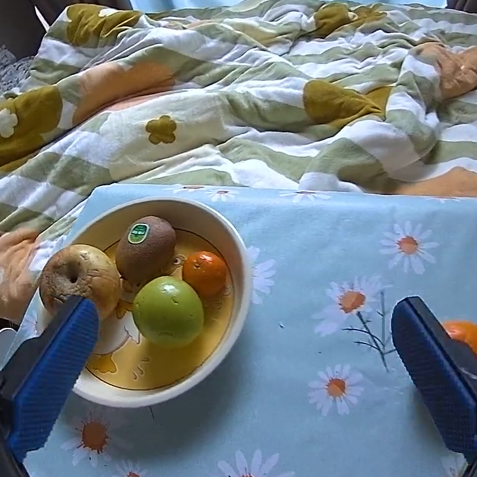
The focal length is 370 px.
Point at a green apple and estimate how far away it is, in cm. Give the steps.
Pixel: (168, 310)
Opposite edges: (146, 284), (191, 341)
Size in the image = sqrt((191 - 146)^2 + (341 - 284)^2) = 73 px
True size ≈ 5.3 cm
Depth = focal length * true size / size in the image = 370 * 5.3 / 73 = 26.9 cm
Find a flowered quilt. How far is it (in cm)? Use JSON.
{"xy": [286, 90], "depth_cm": 72.6}
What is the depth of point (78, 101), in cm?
81.1
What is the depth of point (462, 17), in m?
0.934
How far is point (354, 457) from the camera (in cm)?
20.4
